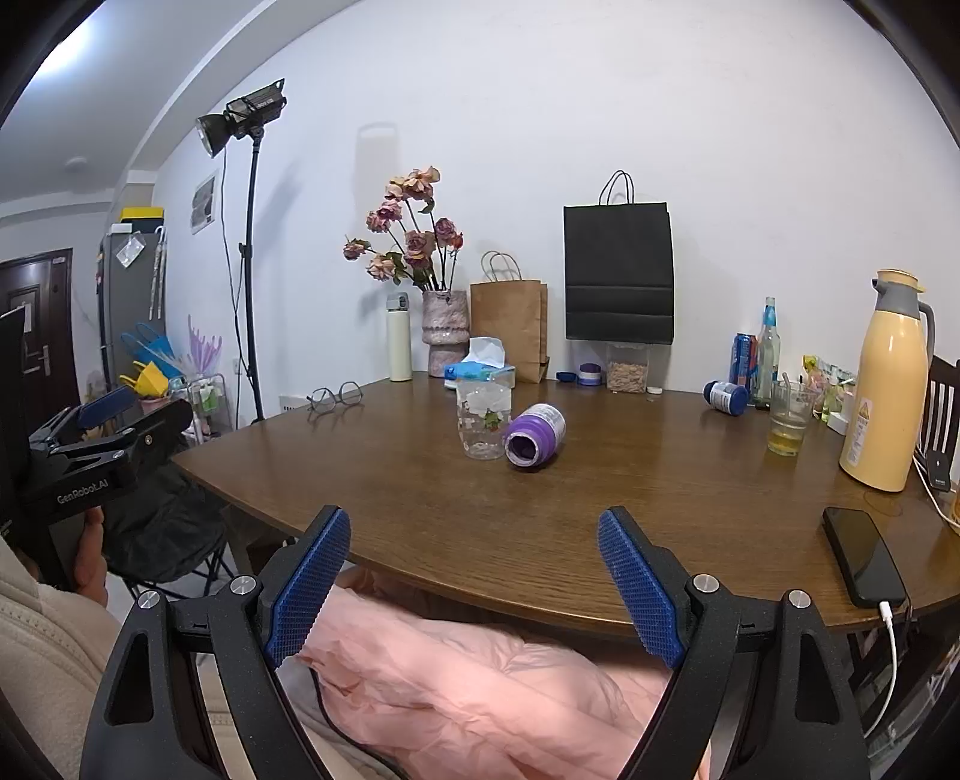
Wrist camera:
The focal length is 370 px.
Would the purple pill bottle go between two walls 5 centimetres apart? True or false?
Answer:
False.
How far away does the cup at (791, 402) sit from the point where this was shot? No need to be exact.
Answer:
~41 centimetres.
